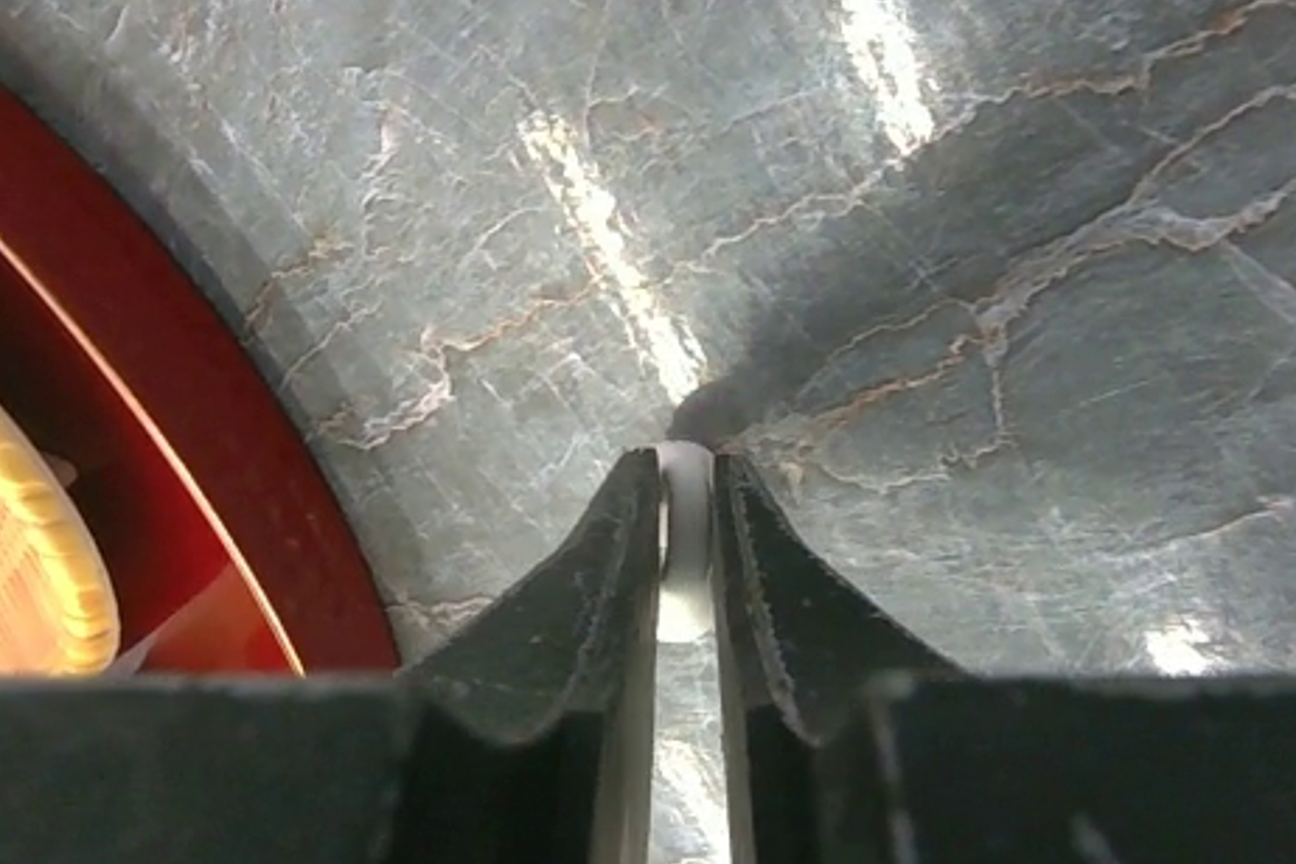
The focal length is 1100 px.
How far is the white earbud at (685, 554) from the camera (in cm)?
15.5
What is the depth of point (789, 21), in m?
0.126
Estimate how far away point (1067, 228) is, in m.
0.122
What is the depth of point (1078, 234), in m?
0.122
